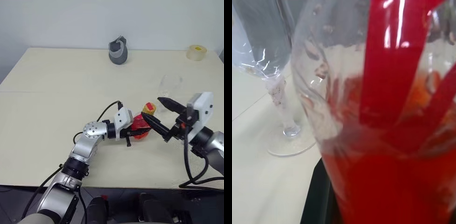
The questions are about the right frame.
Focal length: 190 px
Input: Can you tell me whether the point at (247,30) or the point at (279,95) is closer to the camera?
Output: the point at (247,30)
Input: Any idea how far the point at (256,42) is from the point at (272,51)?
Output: approx. 1.4 centimeters
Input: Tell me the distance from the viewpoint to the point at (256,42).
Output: approx. 16.6 centimeters
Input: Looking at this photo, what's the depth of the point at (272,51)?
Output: approx. 17.5 centimeters
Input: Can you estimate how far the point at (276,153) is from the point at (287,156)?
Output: approx. 1.5 centimeters
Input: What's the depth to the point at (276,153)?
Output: approx. 22.0 centimeters
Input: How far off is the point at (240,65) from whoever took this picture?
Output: approx. 17.0 centimeters
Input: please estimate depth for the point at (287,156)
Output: approx. 21.6 centimeters
